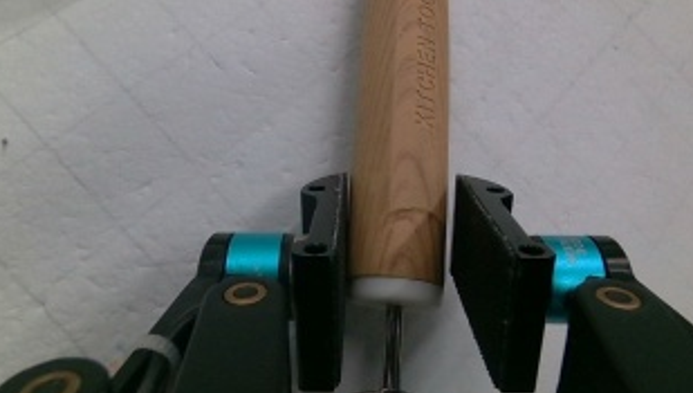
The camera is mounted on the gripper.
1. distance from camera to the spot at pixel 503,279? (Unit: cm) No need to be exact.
Approximately 7 cm
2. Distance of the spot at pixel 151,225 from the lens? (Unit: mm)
Approximately 102 mm
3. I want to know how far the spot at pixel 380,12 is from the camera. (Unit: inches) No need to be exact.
Approximately 4 in
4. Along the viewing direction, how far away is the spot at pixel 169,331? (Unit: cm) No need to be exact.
Approximately 7 cm
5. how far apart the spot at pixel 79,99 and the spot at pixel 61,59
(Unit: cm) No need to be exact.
Approximately 1 cm
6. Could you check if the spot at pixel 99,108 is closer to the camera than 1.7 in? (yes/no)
No
